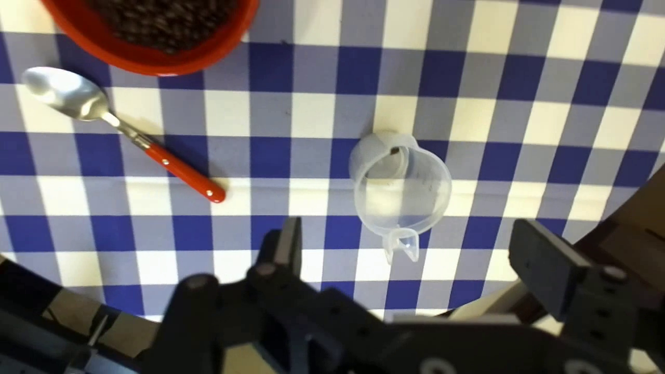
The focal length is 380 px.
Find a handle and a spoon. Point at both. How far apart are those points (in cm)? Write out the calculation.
Handle: at (160, 155), depth ≈ 36.0 cm
Spoon: at (58, 87), depth ≈ 32.6 cm
Difference in the image plane ≈ 9.0 cm
Depth difference = 36.0 - 32.6 = 3.4 cm
Distance = sqrt(difference in the image plane^2 + depth difference^2) = sqrt(9.0^2 + 3.4^2) = 9.6 cm
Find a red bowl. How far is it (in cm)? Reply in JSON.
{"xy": [79, 21], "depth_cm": 27.5}
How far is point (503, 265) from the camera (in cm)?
48.1
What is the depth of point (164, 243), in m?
0.409
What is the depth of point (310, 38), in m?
0.345
